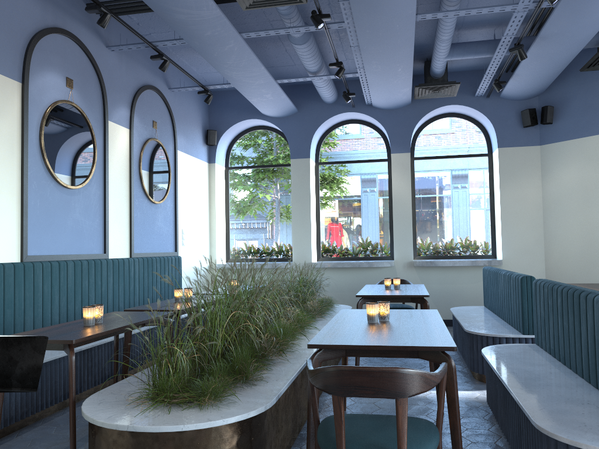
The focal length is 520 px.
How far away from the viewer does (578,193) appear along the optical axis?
23.7 ft

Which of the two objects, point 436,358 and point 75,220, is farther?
point 75,220

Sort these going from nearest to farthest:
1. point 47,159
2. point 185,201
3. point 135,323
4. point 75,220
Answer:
point 135,323 < point 47,159 < point 75,220 < point 185,201

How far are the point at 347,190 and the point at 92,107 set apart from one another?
451cm

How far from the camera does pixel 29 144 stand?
4518 millimetres

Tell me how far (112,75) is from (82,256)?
213 centimetres

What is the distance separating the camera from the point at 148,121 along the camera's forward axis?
263 inches

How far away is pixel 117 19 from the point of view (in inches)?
197

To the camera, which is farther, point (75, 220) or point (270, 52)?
point (270, 52)

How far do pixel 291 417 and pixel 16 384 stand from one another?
2.56 metres

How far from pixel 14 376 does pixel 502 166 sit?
7.94 m

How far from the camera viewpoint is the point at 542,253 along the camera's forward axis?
25.1ft

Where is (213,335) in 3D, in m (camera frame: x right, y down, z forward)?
(-0.49, 0.63, 2.97)

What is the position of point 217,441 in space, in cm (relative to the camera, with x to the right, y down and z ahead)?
(-36, 96, 229)

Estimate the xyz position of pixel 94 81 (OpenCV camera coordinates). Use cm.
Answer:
(-218, -152, 551)

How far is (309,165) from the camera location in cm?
840

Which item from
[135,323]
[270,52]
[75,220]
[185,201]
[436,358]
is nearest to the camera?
[436,358]

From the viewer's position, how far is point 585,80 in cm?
717

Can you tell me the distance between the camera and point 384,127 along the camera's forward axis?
26.8 feet

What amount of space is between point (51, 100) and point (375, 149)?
528cm

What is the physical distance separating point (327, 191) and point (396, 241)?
1.51 m

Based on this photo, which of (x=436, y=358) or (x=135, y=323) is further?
(x=135, y=323)

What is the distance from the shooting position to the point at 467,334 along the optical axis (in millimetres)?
4854
